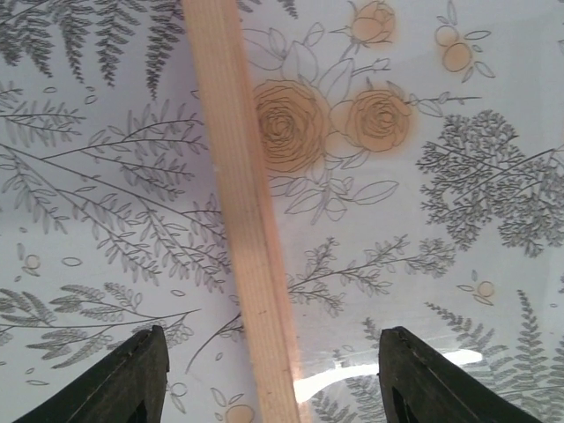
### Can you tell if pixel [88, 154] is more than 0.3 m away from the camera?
no

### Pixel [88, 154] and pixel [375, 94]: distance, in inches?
My estimate is 4.9 in.

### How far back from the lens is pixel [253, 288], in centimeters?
Roughly 15.4 cm.

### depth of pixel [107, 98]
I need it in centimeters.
Maybe 15.4 cm.

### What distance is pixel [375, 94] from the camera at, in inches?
6.4 in from the camera.

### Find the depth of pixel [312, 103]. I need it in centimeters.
Close to 16.1 cm.

